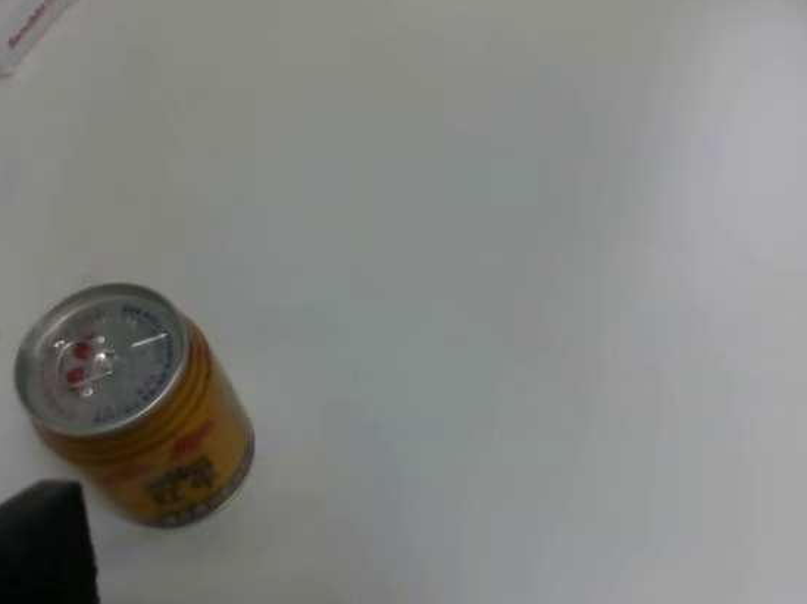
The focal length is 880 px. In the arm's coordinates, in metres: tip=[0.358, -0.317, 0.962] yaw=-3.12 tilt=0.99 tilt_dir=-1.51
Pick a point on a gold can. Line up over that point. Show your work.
Gold can: at (125, 390)
Going straight down, the gripper lands: below the image
Error right in the image ≈ -0.115 m
Error up in the image ≈ 0.106 m
Image right, in the arm's axes = (cos(yaw), sin(yaw)) = (cos(-3.12), sin(-3.12)) = (-1.000, -0.022)
Image up, in the arm's axes = (-sin(yaw), cos(yaw)) = (0.022, -1.000)
Move = error right × image right + error up × image up = -0.115 × (-1.000, -0.022) + 0.106 × (0.022, -1.000) = (0.117, -0.103) m
Goal = tip + move = (0.358, -0.317) + (0.117, -0.103) = (0.475, -0.420) m
Length of the move = √(0.117² + (-0.103)²) = 0.156 m
Lined up before the move (within 0.02 m)? 0.156 ≥ 0.02, so no
